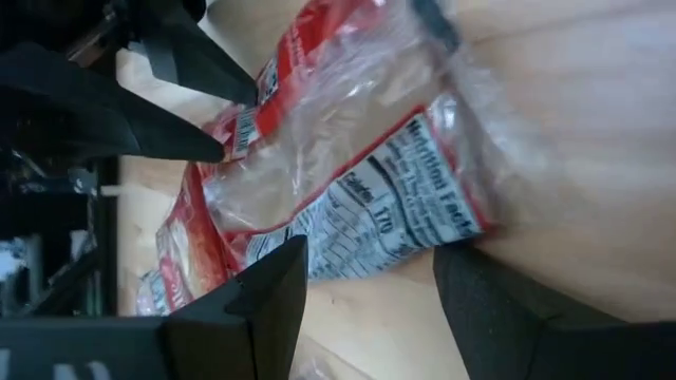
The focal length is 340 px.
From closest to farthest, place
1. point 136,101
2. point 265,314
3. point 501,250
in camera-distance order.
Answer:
point 265,314 → point 501,250 → point 136,101

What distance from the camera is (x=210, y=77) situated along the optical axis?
17.5cm

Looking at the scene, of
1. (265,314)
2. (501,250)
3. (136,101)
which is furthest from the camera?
(136,101)

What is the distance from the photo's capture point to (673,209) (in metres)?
0.067

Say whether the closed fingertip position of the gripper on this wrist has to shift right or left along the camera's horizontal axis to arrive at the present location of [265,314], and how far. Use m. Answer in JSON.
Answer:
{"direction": "left", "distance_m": 0.025}

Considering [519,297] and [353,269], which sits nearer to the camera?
[519,297]

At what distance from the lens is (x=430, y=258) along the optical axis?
10.9 cm

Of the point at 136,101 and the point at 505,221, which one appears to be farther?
the point at 136,101

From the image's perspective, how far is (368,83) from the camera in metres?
0.106

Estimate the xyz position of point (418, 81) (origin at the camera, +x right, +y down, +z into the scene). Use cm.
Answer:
(2.2, -3.1, 9.5)

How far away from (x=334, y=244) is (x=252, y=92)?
3.65 inches

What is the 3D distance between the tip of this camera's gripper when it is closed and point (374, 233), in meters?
0.006

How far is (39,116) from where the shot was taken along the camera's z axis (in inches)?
5.22

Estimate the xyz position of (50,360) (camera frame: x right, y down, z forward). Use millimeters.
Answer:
(-29, 17, 33)

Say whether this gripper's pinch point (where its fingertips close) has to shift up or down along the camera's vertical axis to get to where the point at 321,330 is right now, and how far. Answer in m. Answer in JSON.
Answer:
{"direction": "down", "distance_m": 0.042}

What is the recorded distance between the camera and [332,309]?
141 millimetres

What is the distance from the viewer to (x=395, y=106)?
0.100 meters

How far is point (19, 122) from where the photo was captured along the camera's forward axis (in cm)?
12.9

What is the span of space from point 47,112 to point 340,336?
14.7cm

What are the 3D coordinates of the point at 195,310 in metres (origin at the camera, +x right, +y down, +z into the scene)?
(-0.026, 0.021, 0.060)

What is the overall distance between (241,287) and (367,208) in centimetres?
5.0

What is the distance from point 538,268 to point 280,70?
0.382ft

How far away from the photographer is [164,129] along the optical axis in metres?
0.144

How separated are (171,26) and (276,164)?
93mm

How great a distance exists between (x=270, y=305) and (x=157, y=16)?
6.48 inches

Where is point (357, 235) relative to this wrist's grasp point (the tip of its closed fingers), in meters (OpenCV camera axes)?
(-0.005, -0.004, 0.002)
